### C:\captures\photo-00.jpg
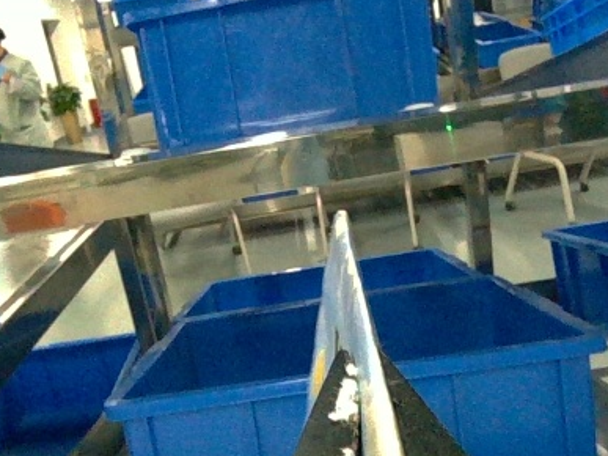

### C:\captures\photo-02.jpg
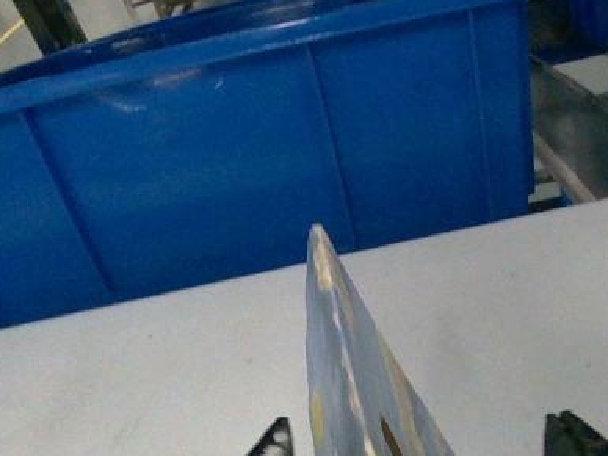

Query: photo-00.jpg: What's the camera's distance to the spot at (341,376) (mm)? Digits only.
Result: 87
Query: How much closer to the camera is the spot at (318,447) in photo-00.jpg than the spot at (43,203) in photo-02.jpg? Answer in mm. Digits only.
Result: 385
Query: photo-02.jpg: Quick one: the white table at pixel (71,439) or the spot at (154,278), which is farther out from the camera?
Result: spot at (154,278)
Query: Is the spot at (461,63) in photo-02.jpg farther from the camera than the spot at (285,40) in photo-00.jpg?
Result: Nope.
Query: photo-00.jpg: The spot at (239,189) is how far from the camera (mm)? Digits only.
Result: 457
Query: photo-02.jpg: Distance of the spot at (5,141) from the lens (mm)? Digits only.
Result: 443
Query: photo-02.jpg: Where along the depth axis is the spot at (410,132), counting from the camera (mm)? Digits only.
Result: 422
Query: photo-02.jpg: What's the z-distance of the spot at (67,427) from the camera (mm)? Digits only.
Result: 332
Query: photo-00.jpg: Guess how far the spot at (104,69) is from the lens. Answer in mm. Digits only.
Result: 1104
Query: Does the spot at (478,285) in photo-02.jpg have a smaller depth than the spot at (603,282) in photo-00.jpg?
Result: Yep.
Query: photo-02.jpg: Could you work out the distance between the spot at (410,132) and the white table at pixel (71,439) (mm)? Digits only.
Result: 273
